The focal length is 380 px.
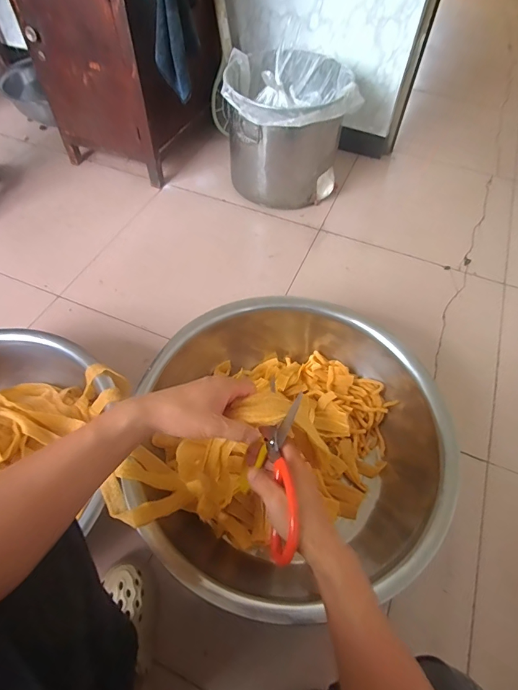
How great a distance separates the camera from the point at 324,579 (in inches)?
14.03

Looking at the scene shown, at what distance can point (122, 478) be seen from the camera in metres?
0.666

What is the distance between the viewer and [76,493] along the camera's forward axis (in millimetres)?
363

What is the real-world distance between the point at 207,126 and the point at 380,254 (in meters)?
0.898

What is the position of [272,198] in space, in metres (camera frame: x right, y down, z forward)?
(0.050, -0.521, 1.362)

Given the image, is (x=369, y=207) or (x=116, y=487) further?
(x=369, y=207)

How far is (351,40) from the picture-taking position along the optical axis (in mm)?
1366

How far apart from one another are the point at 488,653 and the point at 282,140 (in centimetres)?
133.3

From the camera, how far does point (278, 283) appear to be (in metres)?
1.183

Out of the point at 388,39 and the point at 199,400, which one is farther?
the point at 388,39

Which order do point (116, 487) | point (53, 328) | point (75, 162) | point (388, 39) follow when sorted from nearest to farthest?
point (116, 487)
point (53, 328)
point (388, 39)
point (75, 162)

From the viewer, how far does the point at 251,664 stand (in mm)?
673

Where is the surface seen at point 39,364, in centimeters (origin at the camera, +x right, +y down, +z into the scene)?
(-51.3, 4.6, 89.5)

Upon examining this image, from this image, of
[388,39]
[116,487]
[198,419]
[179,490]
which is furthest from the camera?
[388,39]

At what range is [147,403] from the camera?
1.270ft

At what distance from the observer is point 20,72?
163.7cm

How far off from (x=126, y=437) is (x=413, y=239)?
1.280 metres

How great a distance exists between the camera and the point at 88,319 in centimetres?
107.6

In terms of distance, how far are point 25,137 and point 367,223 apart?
1.478 m

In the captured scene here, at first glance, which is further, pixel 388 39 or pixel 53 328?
pixel 388 39

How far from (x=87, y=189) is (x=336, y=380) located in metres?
1.131

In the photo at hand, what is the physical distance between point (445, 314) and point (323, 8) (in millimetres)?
1125

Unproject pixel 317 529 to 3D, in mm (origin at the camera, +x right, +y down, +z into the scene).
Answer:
(57, 180, 372)
